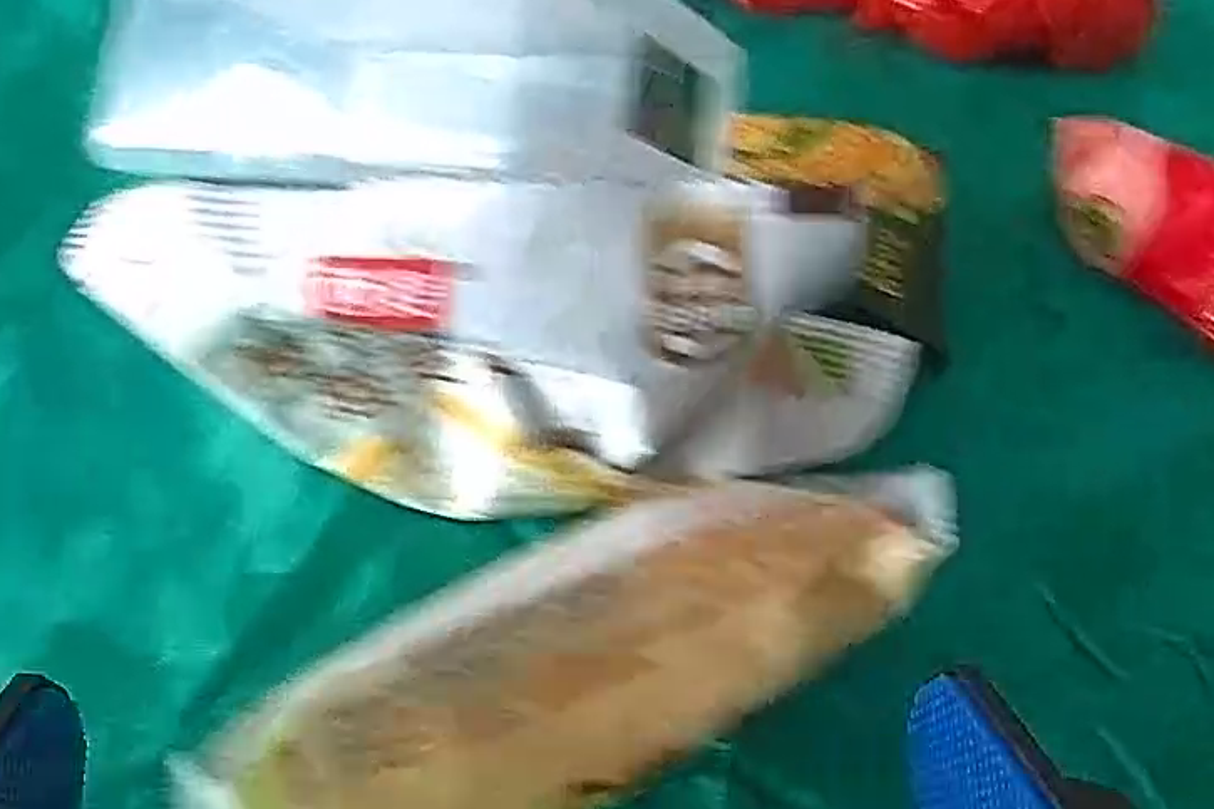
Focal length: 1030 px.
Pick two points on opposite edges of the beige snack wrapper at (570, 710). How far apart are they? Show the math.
True span ~ 3.0 cm
Edges: (487, 568), (620, 795)
Span in pixels = sqrt((620 - 487)**2 + (795 - 568)**2) = 263 px
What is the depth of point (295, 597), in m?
0.14
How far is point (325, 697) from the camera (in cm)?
9.9
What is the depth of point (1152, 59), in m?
0.23
